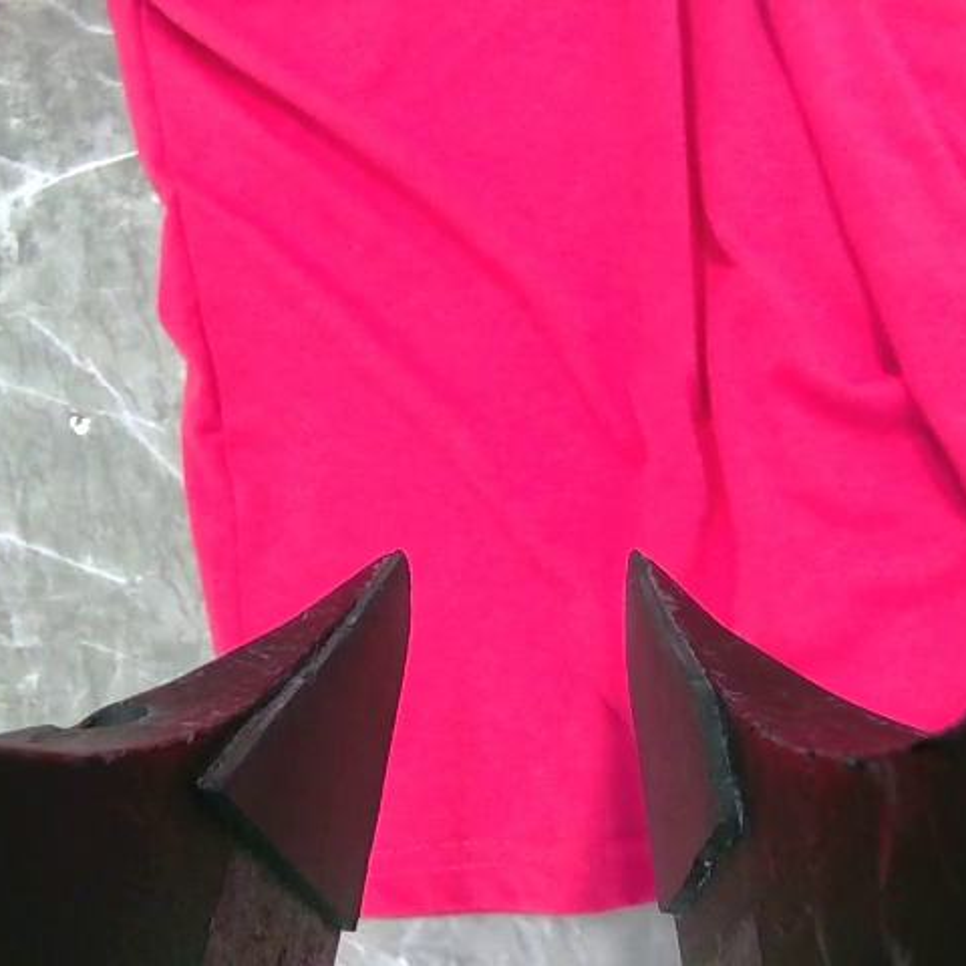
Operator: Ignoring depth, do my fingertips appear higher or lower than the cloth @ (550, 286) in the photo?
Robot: In the photo, the fingertips appear lower than the cloth @ (550, 286).
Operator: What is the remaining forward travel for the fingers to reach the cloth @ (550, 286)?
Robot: I'd say 12.2 cm.
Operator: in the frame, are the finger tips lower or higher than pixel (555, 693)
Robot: The finger tips are higher in the frame.
